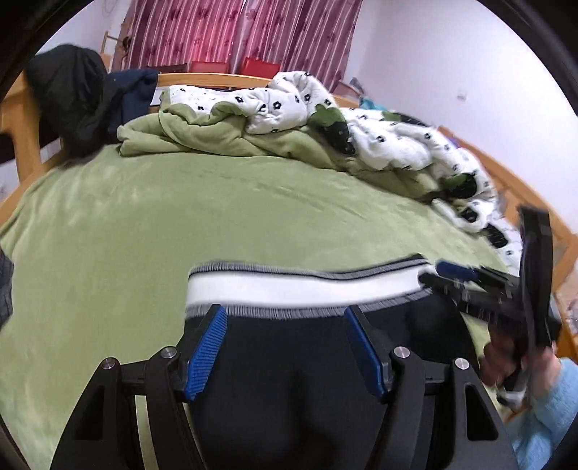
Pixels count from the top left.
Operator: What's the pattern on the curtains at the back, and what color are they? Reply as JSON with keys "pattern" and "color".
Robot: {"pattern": "vertical stripes", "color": "dark pink/red"}
Operator: What is the depth value of the rumpled white patterned quilt at column 361, row 137? Give it in inches. Format: JSON
Robot: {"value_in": 24.7}
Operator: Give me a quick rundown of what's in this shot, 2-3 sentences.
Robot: A bed with a wooden frame and a green sheet fills most of the view, with bunched-up bedding along the far side and dark fabric at the far left corner. A black and white piece of fabric lies in the foreground near black gripper fingers with blue pads. On the right, a person's hand is holding another black device, and there are curtains in the background.
Operator: Am I right that the spot at column 157, row 175 is closer to the camera than the spot at column 125, row 338, or not? Format: JSON
Robot: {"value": false}
